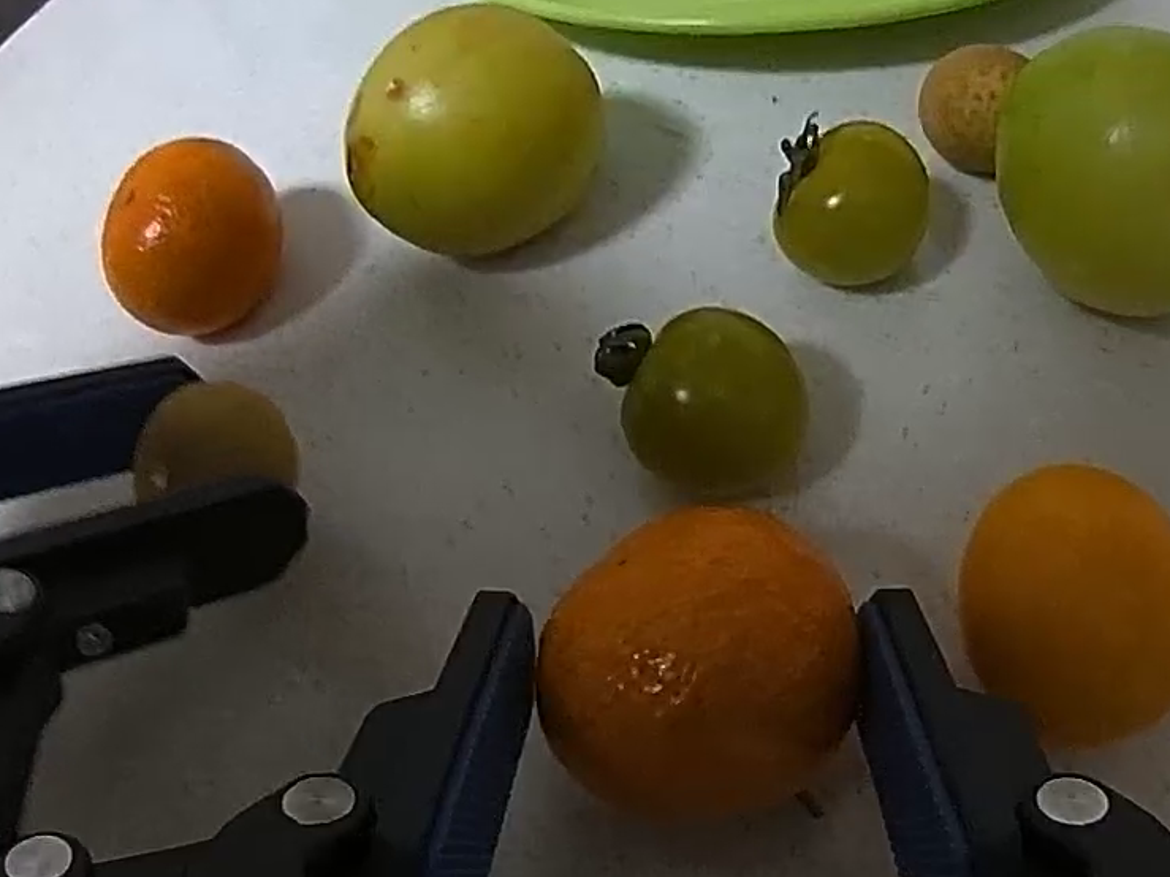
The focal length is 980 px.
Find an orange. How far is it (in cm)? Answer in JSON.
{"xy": [698, 667], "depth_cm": 10.0}
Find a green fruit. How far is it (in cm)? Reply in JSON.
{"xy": [1131, 146], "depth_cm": 13.6}
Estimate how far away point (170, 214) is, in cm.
17.1
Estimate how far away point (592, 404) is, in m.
0.169
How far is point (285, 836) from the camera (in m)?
0.070
